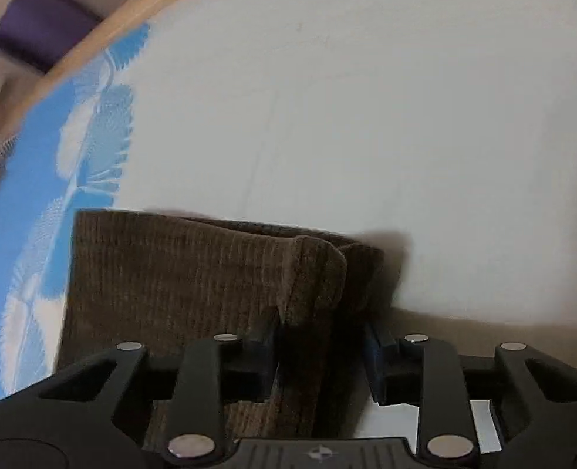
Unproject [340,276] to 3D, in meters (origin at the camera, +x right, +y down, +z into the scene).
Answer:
(0.016, 0.013, 0.133)

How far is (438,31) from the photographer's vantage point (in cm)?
17.9

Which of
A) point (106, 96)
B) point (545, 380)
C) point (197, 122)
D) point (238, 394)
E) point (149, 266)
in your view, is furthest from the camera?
point (106, 96)

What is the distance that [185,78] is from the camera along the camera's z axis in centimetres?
34.4

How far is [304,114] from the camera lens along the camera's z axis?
0.22m

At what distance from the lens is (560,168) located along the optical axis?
12.7 cm

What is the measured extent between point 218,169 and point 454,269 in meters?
0.16

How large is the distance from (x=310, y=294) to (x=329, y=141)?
0.316 ft

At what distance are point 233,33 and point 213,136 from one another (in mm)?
96

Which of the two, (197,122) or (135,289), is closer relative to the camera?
(135,289)

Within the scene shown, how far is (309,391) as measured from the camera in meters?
0.13

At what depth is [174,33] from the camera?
398 mm

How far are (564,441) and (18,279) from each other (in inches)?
25.86

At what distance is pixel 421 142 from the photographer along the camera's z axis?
0.17 m

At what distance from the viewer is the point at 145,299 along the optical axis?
197 millimetres

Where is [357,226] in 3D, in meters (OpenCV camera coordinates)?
(0.028, -0.003, 0.177)

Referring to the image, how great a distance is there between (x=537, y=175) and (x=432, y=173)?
4.2cm

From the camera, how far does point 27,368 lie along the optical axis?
424 mm

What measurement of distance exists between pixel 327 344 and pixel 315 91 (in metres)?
0.14

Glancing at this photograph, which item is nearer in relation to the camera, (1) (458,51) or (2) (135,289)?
(1) (458,51)

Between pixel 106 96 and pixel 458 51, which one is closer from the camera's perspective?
pixel 458 51

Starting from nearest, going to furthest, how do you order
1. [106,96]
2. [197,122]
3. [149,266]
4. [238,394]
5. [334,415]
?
[238,394] → [334,415] → [149,266] → [197,122] → [106,96]

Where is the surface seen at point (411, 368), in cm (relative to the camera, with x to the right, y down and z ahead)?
(2.7, 3.0, 9.4)
